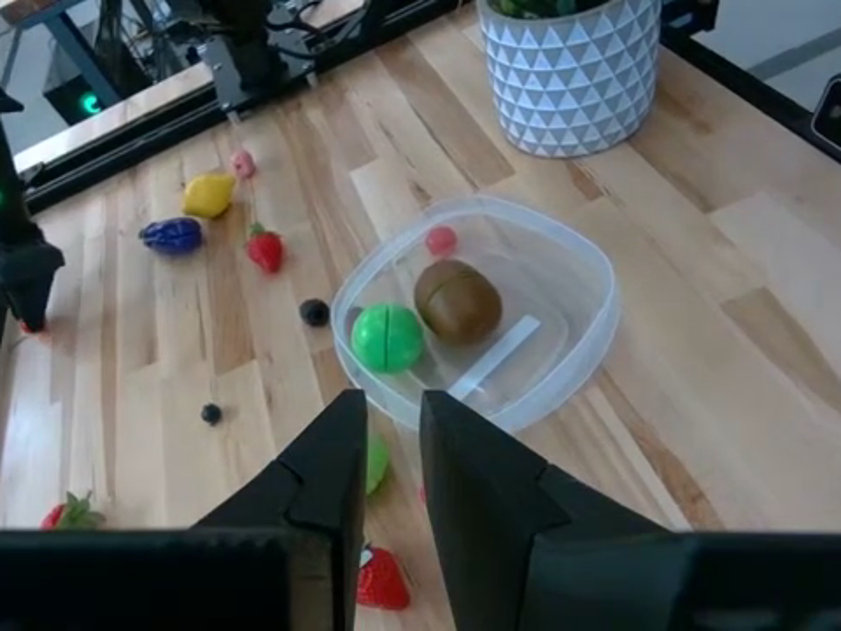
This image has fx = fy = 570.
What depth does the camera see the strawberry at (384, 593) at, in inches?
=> 12.3
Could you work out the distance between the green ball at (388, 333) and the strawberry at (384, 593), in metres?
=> 0.156
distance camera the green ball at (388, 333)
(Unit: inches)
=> 14.8
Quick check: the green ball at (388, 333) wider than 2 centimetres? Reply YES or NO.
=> YES
